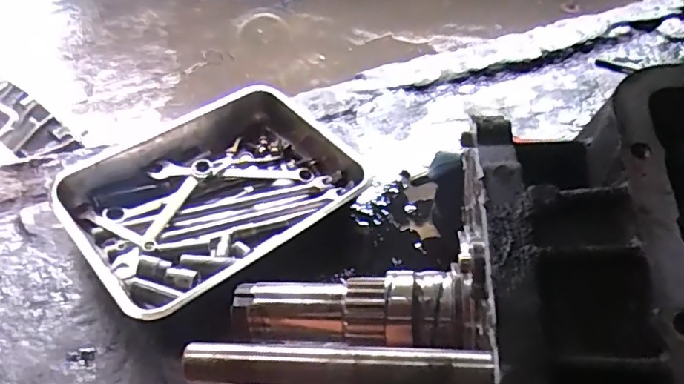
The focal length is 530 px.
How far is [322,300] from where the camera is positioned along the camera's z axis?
0.451 metres

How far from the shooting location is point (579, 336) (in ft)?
0.840

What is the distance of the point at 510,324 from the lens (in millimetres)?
257

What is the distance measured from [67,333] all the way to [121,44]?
2295mm

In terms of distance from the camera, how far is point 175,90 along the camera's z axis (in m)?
2.479

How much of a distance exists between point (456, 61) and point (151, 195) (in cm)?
61.9

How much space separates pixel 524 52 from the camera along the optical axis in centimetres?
104.9

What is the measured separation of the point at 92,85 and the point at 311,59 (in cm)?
106.5

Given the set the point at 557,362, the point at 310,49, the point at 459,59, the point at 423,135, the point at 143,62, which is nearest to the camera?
the point at 557,362

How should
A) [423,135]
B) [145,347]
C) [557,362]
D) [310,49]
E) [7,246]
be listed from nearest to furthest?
[557,362], [145,347], [7,246], [423,135], [310,49]

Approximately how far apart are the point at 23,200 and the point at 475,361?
2.478 ft

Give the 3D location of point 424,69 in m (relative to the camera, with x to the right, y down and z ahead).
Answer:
(0.160, -0.238, 1.031)

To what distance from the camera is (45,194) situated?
807mm

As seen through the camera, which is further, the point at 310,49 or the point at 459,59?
the point at 310,49

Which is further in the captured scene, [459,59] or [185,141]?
[459,59]

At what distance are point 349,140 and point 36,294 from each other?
512 mm

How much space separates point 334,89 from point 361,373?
0.744 m

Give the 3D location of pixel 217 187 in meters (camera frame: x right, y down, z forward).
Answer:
(-0.188, -0.007, 0.804)

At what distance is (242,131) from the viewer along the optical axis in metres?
0.866

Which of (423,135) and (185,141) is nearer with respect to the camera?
(185,141)

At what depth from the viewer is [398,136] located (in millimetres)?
917

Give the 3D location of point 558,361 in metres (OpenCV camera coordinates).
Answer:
(0.101, 0.079, 0.249)

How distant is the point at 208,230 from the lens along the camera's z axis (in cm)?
75.3
